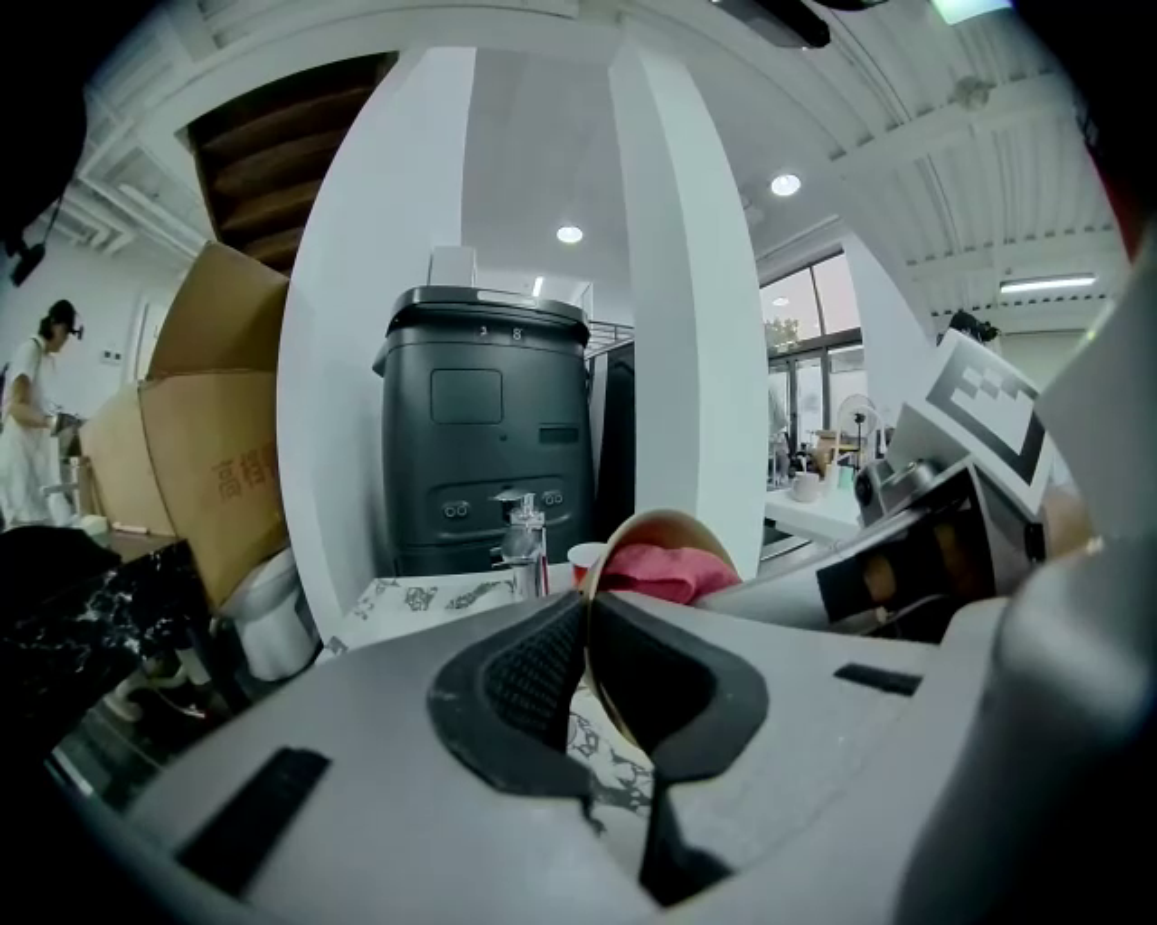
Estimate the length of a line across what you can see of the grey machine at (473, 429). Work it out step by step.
True size ≈ 50.4 cm
Edge pixels: (384, 432), (588, 426)
Apparent size = √((588 - 384)² + (432 - 426)²) = 204 px
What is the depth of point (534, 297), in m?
0.57
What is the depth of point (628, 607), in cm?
9.0
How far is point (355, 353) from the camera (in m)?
0.63
